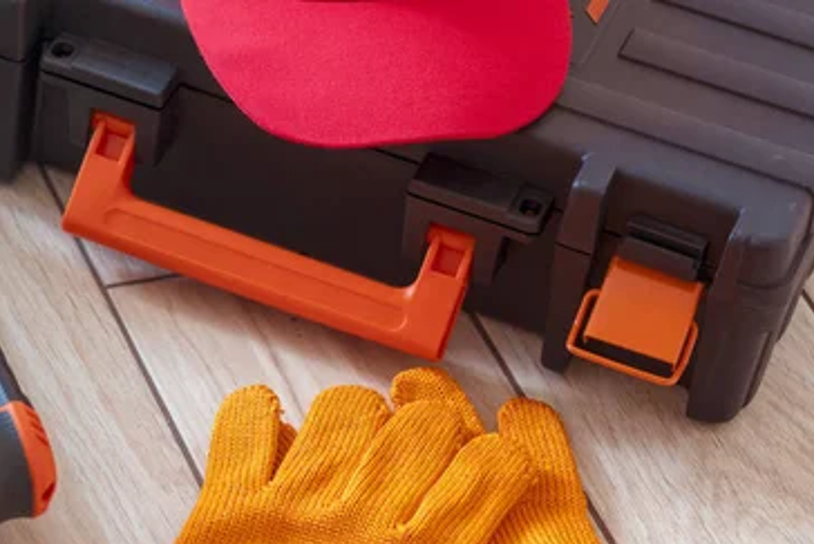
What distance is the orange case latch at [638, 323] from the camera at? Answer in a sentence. The z-distance from the camera to the orange case latch at [638, 323] is 1.28 m.
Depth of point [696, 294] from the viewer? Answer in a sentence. The distance between the camera and point [696, 294] comes out to 1.26 m.
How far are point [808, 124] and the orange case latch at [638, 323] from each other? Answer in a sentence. Point [808, 124] and the orange case latch at [638, 323] sit about 0.11 m from each other.
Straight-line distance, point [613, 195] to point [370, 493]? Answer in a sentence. Measured in 3D, the distance from point [613, 195] to point [370, 493] is 0.17 m.
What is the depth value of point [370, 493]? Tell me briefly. Point [370, 493] has a depth from the camera of 1.24 m.
